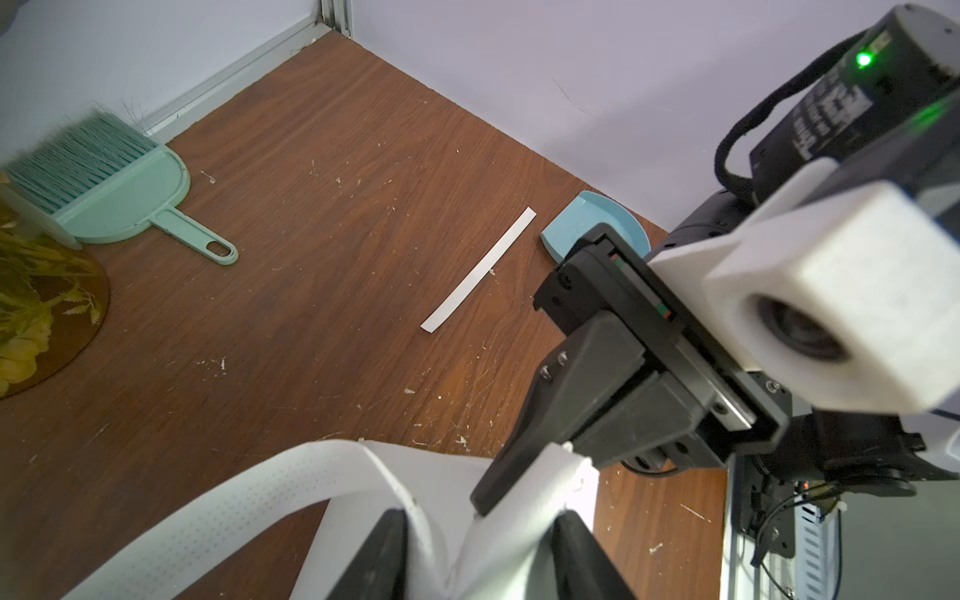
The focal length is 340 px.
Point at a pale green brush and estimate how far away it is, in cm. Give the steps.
Pixel: (108, 182)
Edge pixels: (96, 243), (170, 150)
Apparent size = √((170 - 96)² + (243 - 150)²) = 119 px
Physical size ≈ 11.0 cm
Distance from the camera = focal length × physical size / apparent size = 340 × 11.0 / 119 = 31.4 cm
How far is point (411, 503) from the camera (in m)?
0.090
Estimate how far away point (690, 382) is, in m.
0.118
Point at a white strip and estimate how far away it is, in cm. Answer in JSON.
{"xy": [501, 246], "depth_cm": 42.1}
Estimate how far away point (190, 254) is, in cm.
31.8
